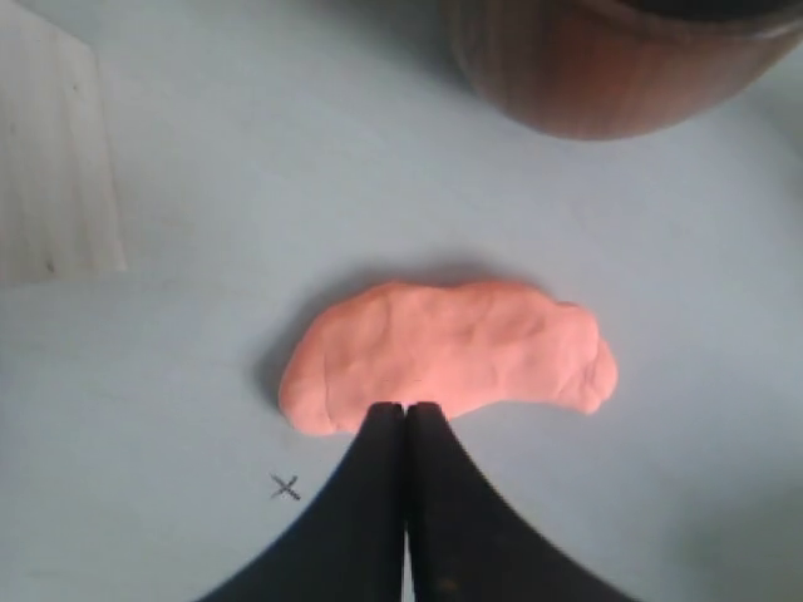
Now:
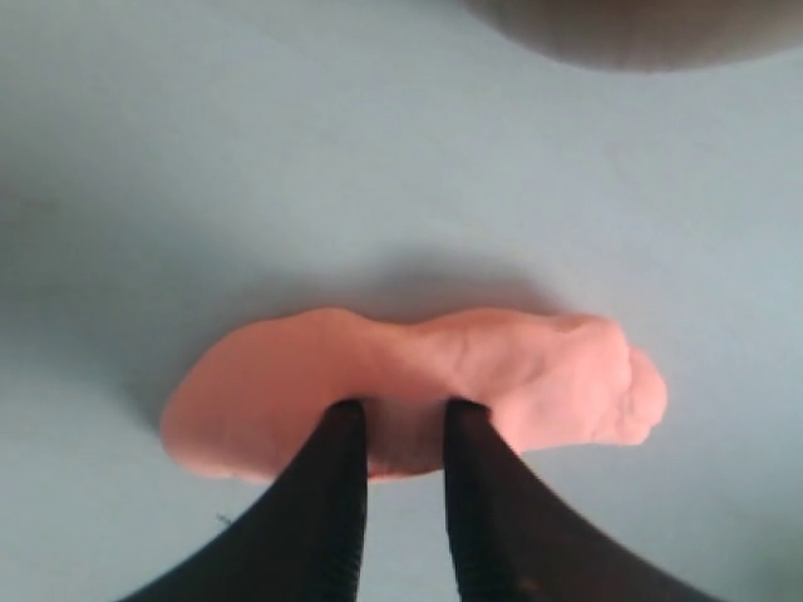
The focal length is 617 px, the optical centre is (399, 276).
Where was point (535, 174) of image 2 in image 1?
[523, 208]
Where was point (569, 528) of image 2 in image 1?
on the gripper
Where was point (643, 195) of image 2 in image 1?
[597, 226]
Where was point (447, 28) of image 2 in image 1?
[467, 109]
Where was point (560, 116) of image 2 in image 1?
[541, 170]
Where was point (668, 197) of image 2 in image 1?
[614, 229]
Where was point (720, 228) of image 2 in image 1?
[650, 253]
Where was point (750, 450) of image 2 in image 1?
[679, 422]
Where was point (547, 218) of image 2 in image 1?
[531, 239]
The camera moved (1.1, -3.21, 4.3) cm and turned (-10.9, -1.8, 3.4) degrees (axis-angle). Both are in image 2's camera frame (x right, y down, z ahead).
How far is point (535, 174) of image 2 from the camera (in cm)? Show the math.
In image 1: (523, 208)
Lens distortion: small
Corrected for the turn = (523, 208) rotated by (10.9, 1.8, -3.4) degrees = (541, 76)
Disparity in y = 76 - 174 = -98 px
Pixels from centre = 76 - 276 = -200 px
Depth = (focal length * move down - pixels from centre * move ahead) / disparity = (617 * (-3.21) - (-200) * 4.3) / (-98) = (-1980.57 - (-860)) / (-98) = -1120.57 / (-98) = 11.4 cm
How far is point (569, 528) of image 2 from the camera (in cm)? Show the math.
In image 1: it moves with the camera, so can't triangulate
Estimated depth ≈ 7.6 cm
